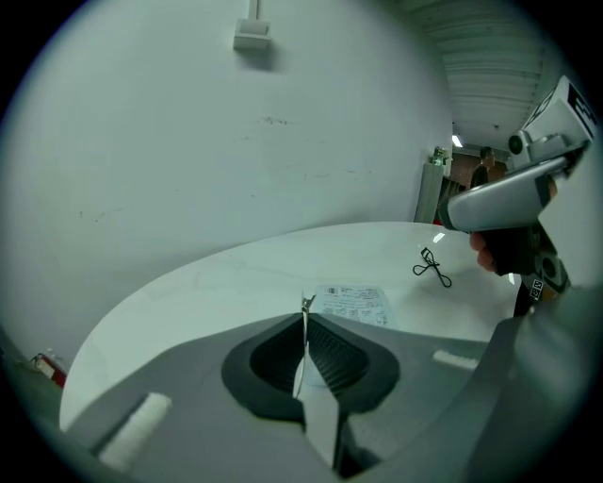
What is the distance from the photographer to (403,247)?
0.329m

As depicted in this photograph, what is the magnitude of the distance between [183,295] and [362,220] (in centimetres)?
62.7

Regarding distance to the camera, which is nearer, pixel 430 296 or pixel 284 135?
pixel 430 296

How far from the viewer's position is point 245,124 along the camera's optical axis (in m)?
0.258

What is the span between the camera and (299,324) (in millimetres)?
93

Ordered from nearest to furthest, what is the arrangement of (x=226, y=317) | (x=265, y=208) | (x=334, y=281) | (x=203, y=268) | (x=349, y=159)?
(x=226, y=317), (x=334, y=281), (x=203, y=268), (x=265, y=208), (x=349, y=159)

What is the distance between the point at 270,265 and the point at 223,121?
34.3cm

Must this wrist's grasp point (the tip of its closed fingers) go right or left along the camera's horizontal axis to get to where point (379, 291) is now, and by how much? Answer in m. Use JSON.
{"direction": "right", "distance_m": 0.116}

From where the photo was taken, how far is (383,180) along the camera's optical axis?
549 mm

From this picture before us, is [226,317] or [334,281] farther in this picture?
[334,281]

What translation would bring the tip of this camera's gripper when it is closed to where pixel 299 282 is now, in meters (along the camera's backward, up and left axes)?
(-0.134, -0.016, 0.016)

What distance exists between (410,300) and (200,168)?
482 millimetres

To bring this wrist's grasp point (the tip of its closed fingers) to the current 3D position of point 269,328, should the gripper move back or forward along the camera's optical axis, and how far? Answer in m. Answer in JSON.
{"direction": "back", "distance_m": 0.031}

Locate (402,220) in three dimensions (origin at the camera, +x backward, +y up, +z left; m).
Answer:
(-0.762, 0.141, -0.607)

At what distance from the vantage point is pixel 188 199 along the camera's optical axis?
267 mm

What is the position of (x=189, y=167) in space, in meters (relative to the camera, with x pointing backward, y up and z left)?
(-0.242, 0.168, 0.251)

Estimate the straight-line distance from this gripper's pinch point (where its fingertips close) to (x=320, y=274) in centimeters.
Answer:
15.4

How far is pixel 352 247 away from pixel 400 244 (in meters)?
0.144

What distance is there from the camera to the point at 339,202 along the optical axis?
18.82 inches

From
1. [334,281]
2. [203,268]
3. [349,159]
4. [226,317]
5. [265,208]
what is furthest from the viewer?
[349,159]

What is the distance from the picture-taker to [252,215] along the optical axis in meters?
0.357

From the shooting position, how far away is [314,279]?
0.816 ft

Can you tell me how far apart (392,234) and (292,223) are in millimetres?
316

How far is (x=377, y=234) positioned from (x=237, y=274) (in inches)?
15.52

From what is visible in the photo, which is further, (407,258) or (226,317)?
(407,258)

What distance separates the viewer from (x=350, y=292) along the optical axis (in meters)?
0.214

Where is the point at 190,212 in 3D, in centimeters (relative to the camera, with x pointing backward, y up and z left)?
(-28.0, 7.2, 26.6)
